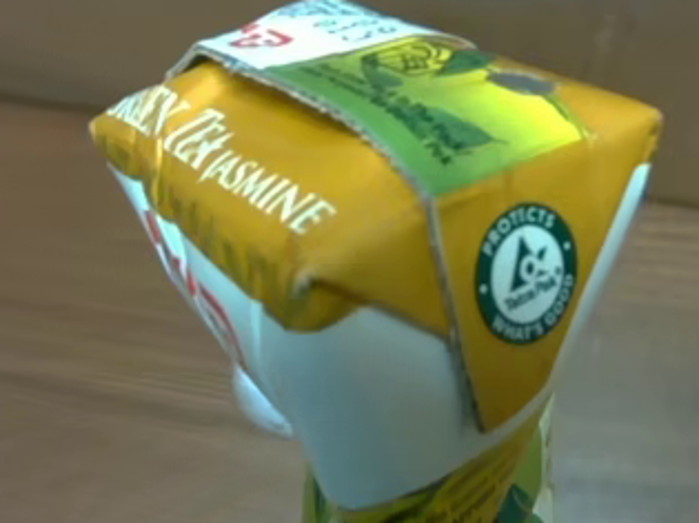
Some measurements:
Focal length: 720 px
| measured distance the point at x=622, y=162 to the point at x=285, y=207 (mm) | 31 |
| distance camera to the point at x=675, y=422 (mm) | 339 |
| 3D dist the point at x=78, y=49 to the point at x=47, y=271 (mm) | 129 |
| camera-to-point at x=167, y=402 distance (mm) | 380 |
| the point at x=622, y=162 z distance from camera (mm) | 64 |
| measured depth of the point at x=254, y=204 (mm) | 61 |
| depth at the point at x=47, y=271 (mm) | 424 |
